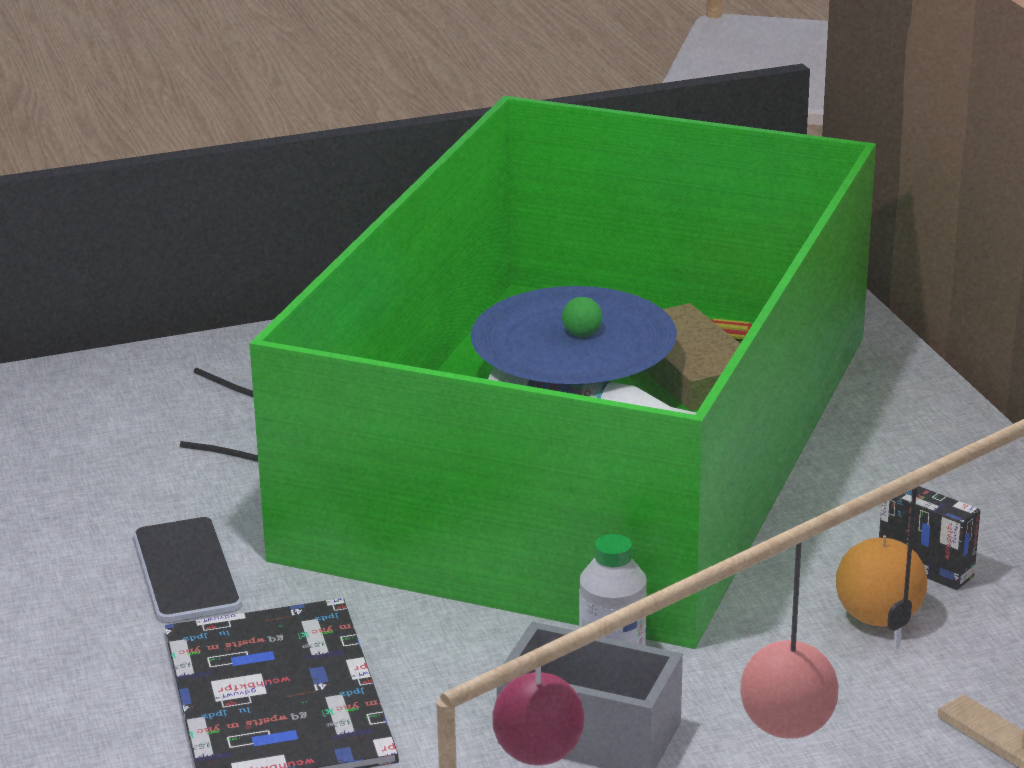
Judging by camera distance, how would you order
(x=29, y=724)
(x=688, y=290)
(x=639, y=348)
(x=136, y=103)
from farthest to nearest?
(x=136, y=103), (x=688, y=290), (x=639, y=348), (x=29, y=724)

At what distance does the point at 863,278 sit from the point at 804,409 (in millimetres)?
233

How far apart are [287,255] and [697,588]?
1.137 m

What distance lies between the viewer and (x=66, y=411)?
2346mm

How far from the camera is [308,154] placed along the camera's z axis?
8.153 feet

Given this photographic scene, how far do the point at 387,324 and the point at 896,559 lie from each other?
56.8 centimetres

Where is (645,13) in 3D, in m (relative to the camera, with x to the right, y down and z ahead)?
(0.310, -0.861, 5.461)

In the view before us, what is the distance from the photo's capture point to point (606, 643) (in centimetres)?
186.4

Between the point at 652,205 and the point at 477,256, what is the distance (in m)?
0.192

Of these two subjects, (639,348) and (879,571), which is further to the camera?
(639,348)

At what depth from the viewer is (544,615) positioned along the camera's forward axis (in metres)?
2.012

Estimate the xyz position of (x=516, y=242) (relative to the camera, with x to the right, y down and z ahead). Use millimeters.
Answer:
(5, -154, 2552)

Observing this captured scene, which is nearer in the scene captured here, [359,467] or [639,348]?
[359,467]

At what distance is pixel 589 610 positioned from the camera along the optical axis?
6.291 feet

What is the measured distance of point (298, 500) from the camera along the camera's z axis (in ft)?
6.735

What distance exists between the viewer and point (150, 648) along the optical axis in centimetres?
198.3

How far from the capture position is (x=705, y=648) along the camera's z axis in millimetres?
1972
